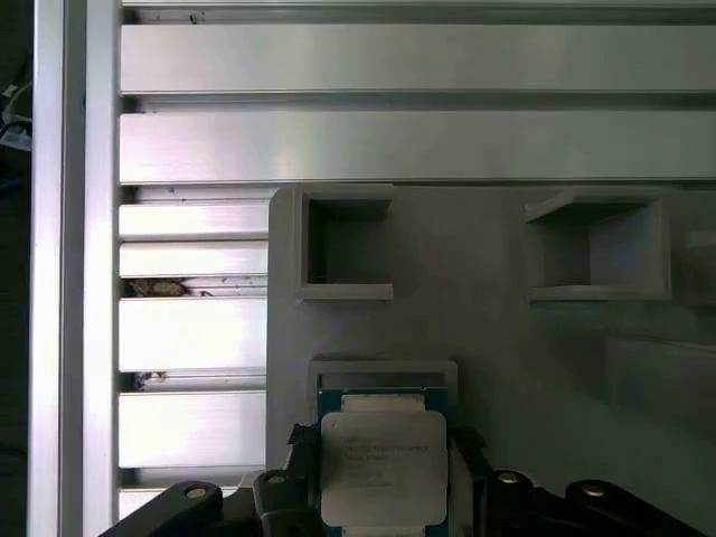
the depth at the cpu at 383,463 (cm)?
I'd say 14.3cm.
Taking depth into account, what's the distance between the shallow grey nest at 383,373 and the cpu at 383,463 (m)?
That's roughly 0.034m.
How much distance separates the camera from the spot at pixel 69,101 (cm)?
Depth: 19.0cm.
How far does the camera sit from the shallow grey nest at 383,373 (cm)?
16.6cm.
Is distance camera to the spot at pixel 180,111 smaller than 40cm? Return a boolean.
true
